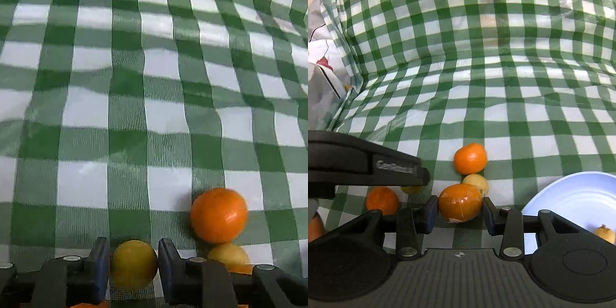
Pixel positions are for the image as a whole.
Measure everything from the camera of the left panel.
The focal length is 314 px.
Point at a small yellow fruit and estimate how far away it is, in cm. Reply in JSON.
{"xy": [134, 264], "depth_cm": 13.7}
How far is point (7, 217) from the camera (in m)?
0.179
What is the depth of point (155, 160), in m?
0.223
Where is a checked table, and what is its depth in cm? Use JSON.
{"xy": [102, 124], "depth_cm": 22.4}
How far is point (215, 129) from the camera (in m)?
0.246
